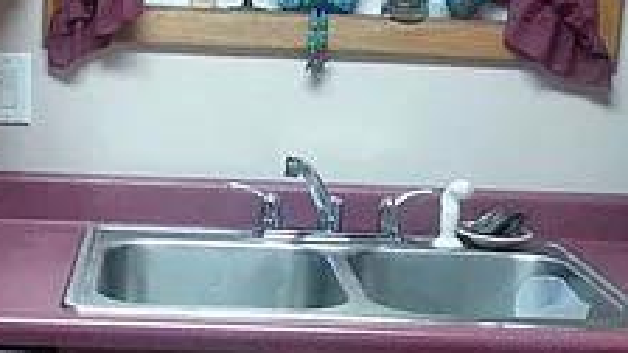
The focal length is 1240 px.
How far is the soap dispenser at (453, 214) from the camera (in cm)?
201.6
